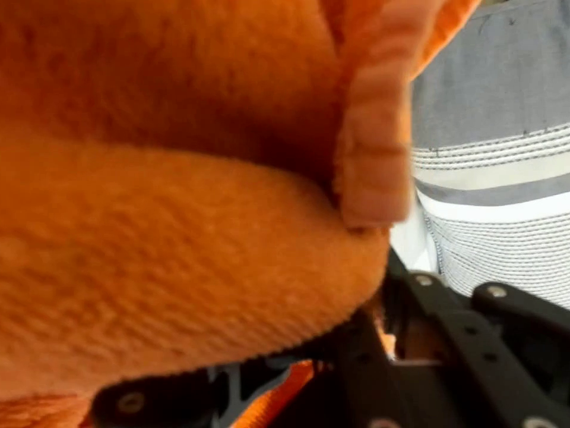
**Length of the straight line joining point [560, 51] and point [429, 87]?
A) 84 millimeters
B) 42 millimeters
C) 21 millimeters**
A

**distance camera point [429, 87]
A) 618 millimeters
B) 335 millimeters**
B

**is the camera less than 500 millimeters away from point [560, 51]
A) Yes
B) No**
A

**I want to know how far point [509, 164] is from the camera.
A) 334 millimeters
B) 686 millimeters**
A

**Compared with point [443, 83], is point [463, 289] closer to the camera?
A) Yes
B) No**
B

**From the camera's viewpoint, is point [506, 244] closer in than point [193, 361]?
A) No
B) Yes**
A

